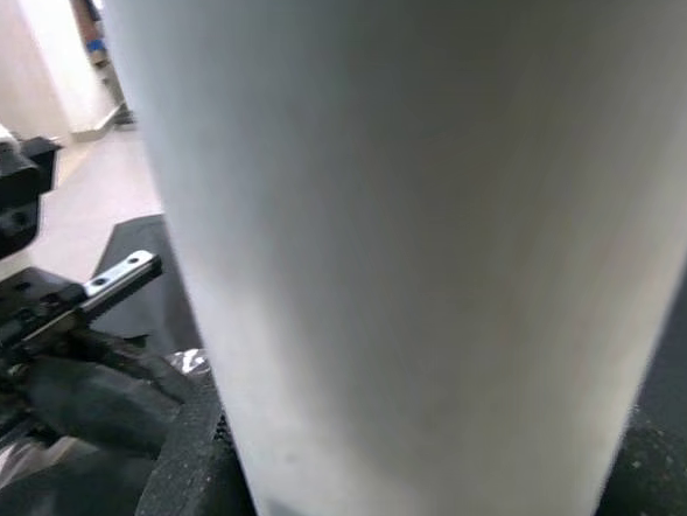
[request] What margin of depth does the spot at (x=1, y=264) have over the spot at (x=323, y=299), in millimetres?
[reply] 113
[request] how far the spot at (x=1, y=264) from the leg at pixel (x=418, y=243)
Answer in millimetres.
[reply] 170
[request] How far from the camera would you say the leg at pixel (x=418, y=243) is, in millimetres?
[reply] 44
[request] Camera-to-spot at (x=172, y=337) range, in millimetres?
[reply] 357
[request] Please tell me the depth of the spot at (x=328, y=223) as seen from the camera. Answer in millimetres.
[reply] 44
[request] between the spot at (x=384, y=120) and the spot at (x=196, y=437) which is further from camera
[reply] spot at (x=196, y=437)
